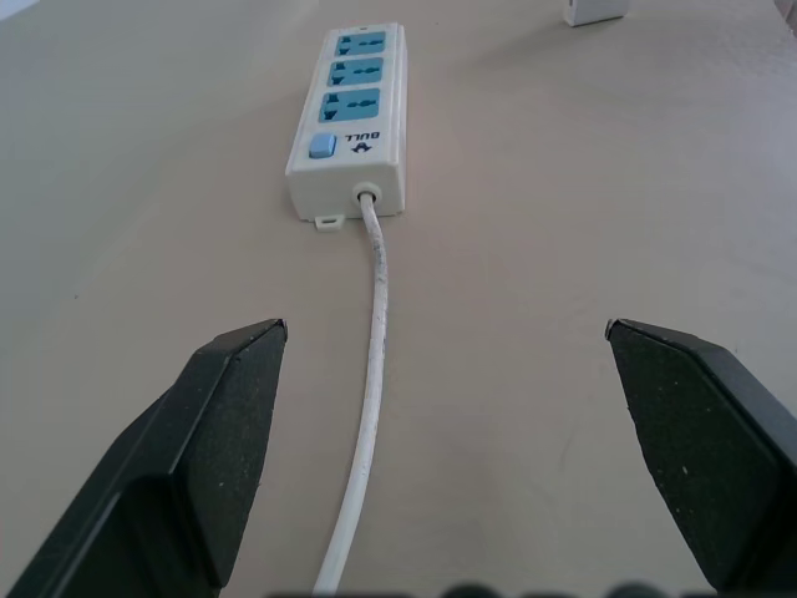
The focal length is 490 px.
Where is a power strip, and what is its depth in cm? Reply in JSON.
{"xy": [350, 142], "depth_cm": 24.4}
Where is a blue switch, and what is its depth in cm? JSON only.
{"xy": [321, 146], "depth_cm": 23.9}
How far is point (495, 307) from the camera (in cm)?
21.3
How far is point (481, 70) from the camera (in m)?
0.356
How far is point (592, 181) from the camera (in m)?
0.263
